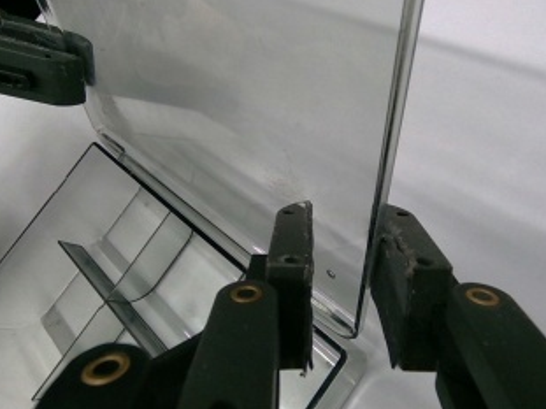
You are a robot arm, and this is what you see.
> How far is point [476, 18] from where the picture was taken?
About 19.5 cm
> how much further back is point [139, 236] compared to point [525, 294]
About 10.1 cm
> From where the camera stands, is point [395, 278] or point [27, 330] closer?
Point [395, 278]
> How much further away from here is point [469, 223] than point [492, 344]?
About 10.9 cm
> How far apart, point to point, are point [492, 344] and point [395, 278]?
About 2.6 cm
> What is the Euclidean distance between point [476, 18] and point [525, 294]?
About 14.5 cm
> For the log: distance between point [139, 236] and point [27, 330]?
About 9.2 cm
